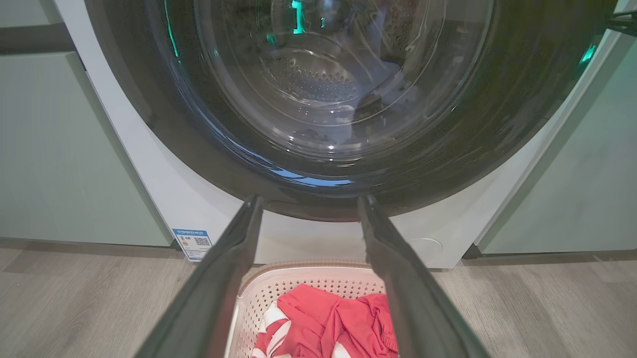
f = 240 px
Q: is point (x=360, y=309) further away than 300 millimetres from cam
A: yes
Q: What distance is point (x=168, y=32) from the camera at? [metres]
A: It's 0.25 metres away.
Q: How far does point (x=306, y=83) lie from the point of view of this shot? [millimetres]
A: It's about 313 millimetres away.
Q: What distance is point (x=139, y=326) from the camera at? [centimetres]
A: Looks like 48 centimetres.
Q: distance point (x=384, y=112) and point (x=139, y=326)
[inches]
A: That's roughly 24 inches.
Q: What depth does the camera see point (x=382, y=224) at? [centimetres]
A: Roughly 8 centimetres from the viewpoint.
